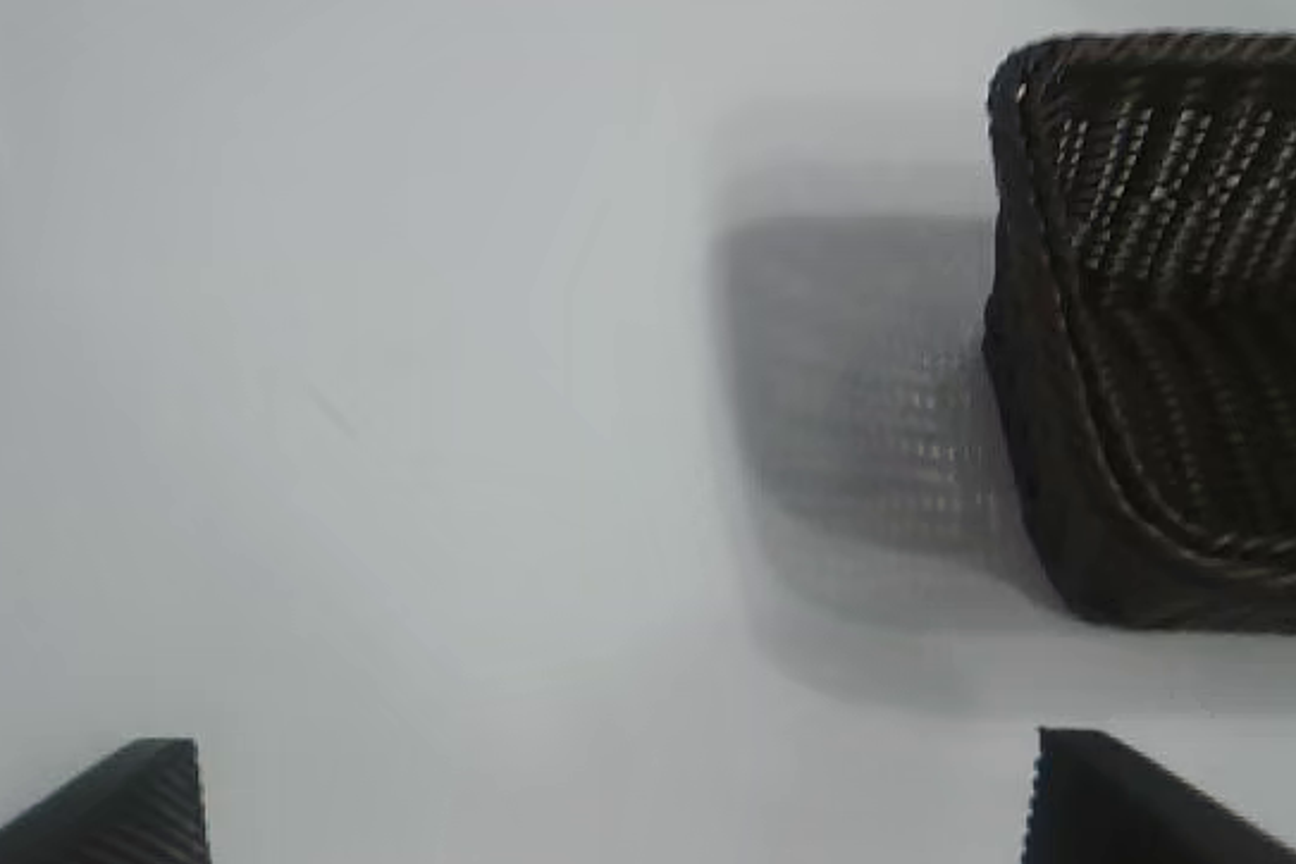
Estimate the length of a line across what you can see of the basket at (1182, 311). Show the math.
Real span ≈ 19.0 cm
Opposite edges: (1181, 34), (1181, 626)
Span in pixels = 626 − 34 = 592 px
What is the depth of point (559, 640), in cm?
38.3
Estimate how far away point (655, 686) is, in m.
0.378
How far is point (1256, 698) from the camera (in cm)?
39.3
